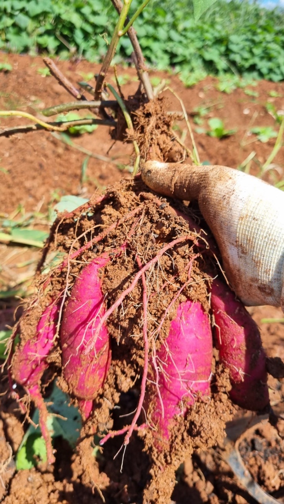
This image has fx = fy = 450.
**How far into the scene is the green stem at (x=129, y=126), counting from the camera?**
37.6 centimetres.

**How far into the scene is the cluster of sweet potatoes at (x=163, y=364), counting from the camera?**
33.0 centimetres.

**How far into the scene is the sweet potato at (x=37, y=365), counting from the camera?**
36.4 centimetres.

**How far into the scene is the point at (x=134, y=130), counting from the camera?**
38.5 centimetres.

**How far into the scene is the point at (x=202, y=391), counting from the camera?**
32.8 centimetres.

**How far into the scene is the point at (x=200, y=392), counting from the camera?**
32.7 centimetres.

